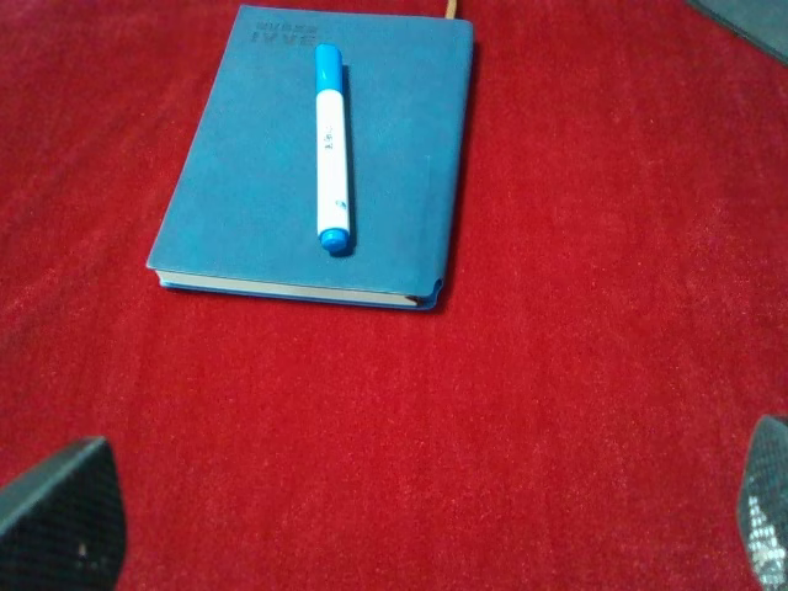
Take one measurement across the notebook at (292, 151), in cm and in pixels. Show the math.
Real size ≈ 15.1 cm
Edge pixels: (193, 142), (459, 167)
Size in the image = √((459 − 193)² + (167 − 142)²) = 267 px
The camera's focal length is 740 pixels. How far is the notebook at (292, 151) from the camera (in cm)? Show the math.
Distance = focal length × real size ÷ size in the image = 740 × 15.1 ÷ 267 = 41.9 cm
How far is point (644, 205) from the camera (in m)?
0.414
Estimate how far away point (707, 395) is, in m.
0.354
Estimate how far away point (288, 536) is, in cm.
32.6
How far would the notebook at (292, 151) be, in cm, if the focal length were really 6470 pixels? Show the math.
Distance = focal length × real size ÷ size in the image = 6470 × 15.1 ÷ 267 = 365.9 cm
